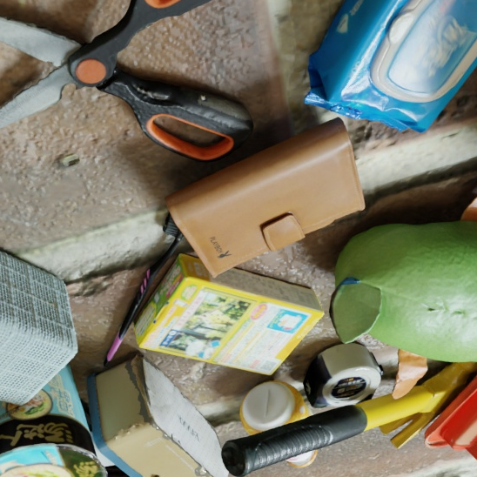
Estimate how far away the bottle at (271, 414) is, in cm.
78.7
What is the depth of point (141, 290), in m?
0.647
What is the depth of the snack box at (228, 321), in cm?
68.1
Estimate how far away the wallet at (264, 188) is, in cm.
58.1
